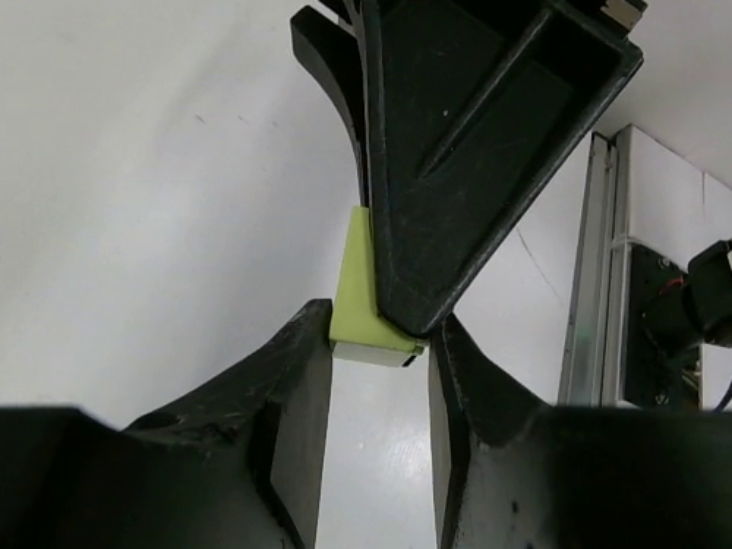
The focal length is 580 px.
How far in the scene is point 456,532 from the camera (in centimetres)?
7.8

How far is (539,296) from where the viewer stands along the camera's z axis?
57.5 cm

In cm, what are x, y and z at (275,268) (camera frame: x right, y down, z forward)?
(-7.2, -0.5, 47.1)

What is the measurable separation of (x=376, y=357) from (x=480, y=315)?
1.349 feet

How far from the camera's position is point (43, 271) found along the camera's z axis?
0.402 metres

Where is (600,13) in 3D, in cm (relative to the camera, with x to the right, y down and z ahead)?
(5.7, -6.3, 13.3)

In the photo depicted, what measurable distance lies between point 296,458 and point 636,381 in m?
0.543

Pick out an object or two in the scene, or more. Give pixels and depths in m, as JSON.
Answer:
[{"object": "lime brick", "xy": [356, 302], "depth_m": 0.128}]

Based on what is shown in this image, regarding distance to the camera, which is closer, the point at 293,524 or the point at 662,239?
the point at 293,524

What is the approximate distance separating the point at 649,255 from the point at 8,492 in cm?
70.5

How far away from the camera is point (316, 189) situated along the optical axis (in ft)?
1.696

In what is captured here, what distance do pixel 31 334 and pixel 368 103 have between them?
34.1 cm

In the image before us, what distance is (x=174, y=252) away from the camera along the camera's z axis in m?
0.444

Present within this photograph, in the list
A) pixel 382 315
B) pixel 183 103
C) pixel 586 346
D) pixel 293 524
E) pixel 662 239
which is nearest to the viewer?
pixel 293 524

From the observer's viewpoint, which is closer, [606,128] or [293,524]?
[293,524]

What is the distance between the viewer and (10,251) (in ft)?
1.310

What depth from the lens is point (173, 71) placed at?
50.6 cm

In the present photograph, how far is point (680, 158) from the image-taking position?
76.6 cm
